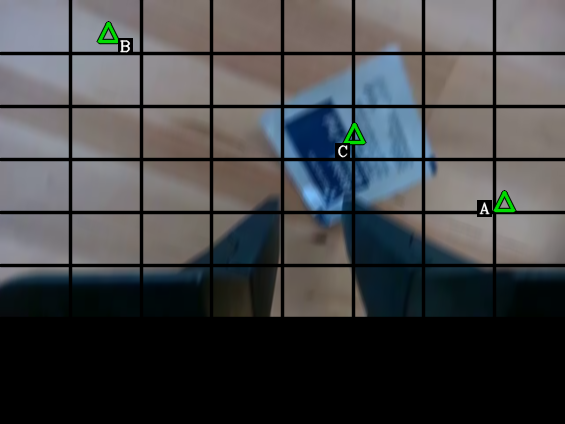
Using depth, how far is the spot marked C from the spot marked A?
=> approximately 7.6 cm
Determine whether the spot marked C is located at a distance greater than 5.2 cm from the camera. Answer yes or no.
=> yes
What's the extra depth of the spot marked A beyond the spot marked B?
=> approximately 2.4 cm
